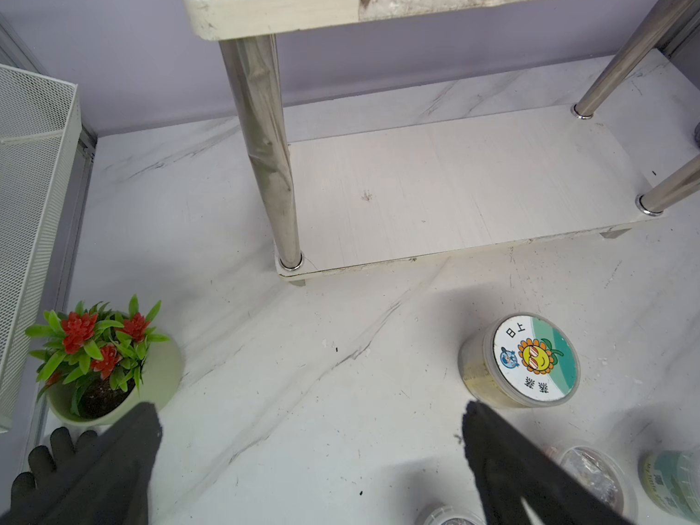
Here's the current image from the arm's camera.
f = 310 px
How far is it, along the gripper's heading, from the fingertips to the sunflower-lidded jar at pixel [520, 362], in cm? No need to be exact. 16cm
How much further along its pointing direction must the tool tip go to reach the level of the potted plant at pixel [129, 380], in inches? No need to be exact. 6in
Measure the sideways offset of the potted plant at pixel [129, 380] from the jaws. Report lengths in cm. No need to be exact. 18cm left
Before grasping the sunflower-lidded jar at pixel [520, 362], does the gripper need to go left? nope
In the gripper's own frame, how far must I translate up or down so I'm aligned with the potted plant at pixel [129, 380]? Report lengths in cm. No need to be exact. 15cm down
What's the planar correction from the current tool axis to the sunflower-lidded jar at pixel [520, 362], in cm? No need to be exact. 20cm right, then 14cm down
